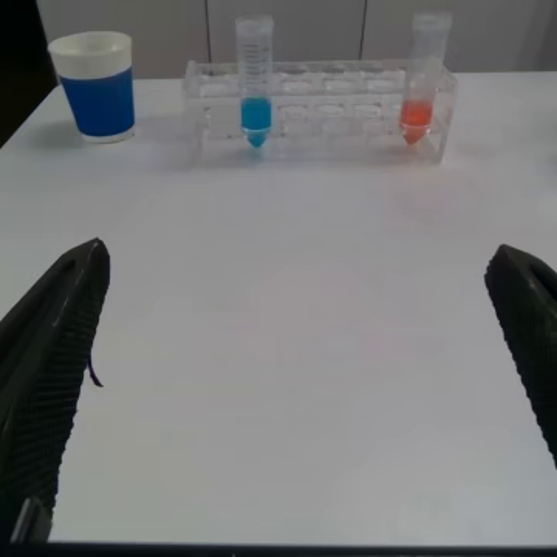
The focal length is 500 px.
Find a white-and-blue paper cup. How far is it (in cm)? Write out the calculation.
Pixel: (93, 54)
Opposite edges: (89, 33), (94, 141)
Apparent size = sqrt((94 - 89)**2 + (141 - 33)**2) = 108 px
True size ~ 10.6 cm
Distance from the camera = focal length * true size / apparent size = 500 * 10.6 / 108 = 49.1 cm
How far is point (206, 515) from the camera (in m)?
0.224
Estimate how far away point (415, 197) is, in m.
0.420
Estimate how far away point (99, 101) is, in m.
0.482
